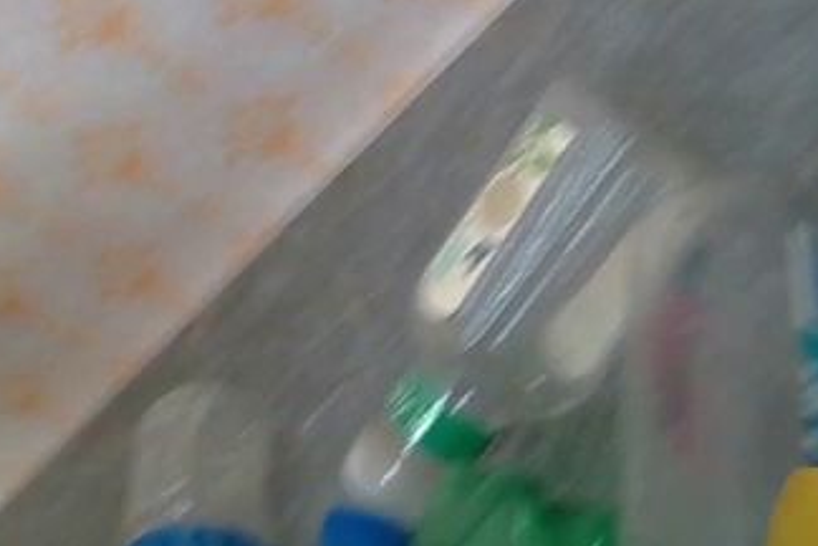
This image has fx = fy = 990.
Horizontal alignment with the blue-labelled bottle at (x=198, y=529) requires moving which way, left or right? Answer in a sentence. The blue-labelled bottle at (x=198, y=529) lies to the gripper's left.
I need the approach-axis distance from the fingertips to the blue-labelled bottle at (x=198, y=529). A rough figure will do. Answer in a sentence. The fingertips would come level with the blue-labelled bottle at (x=198, y=529) after a forward move of 220 mm.
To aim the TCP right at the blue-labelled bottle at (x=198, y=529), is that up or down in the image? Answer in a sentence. In the camera picture, the vertical way to aim at the blue-labelled bottle at (x=198, y=529) is down.
